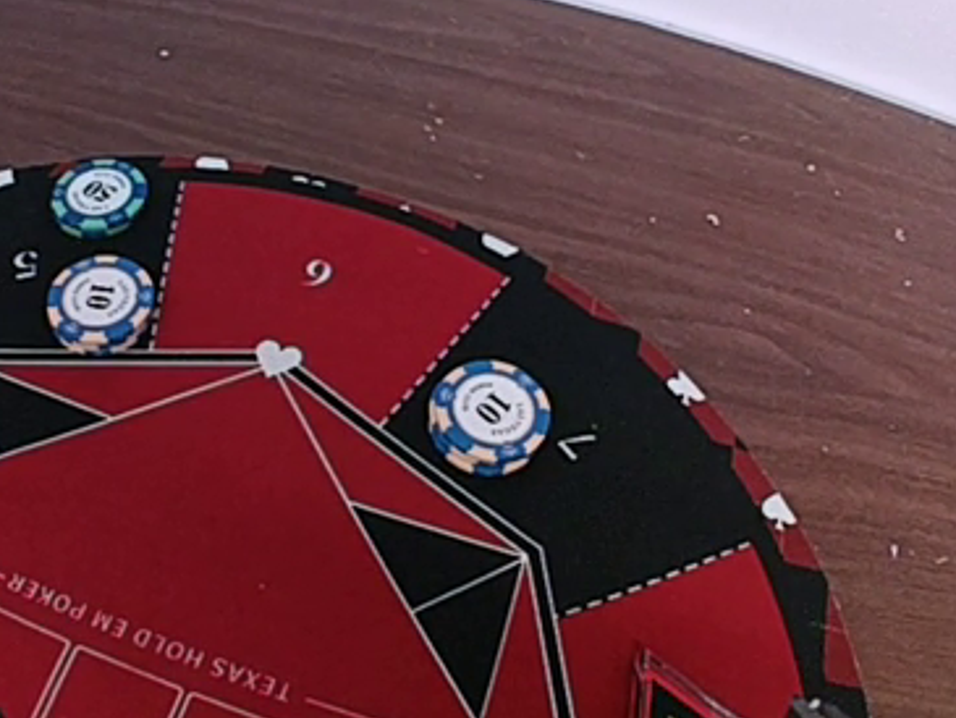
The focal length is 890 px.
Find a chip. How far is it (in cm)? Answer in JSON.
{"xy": [488, 407], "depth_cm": 30.0}
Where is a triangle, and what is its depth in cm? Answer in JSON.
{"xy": [464, 624], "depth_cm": 25.9}
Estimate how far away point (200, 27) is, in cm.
44.9
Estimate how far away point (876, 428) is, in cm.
32.4
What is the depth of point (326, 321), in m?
0.329
